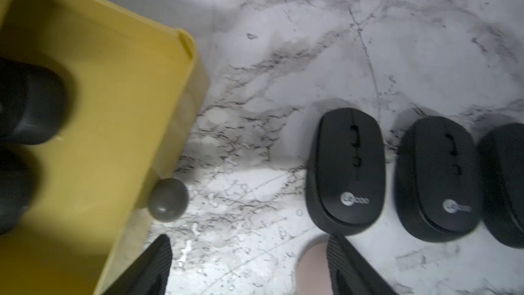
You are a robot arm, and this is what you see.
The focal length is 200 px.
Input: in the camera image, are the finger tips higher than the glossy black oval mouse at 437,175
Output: No.
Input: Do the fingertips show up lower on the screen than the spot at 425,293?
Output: No.
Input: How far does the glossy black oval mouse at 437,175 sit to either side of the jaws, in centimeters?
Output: Right 15.3 cm.
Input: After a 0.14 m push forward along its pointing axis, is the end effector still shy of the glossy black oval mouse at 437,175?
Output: No.
